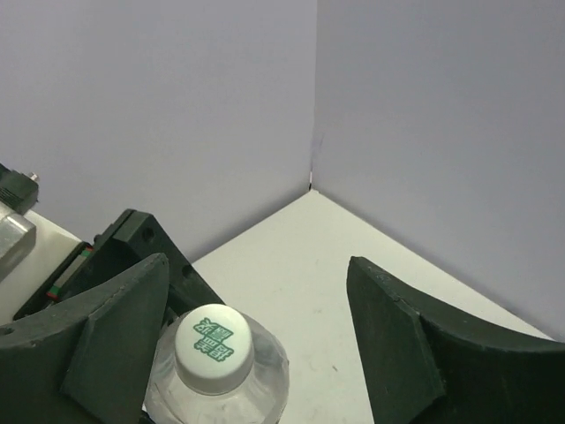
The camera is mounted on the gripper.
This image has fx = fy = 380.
TCP lateral offset to the white cap at 213,335: Left 1.6 centimeters
sensor-to-white cap at 213,335 distance: 14.3 centimeters
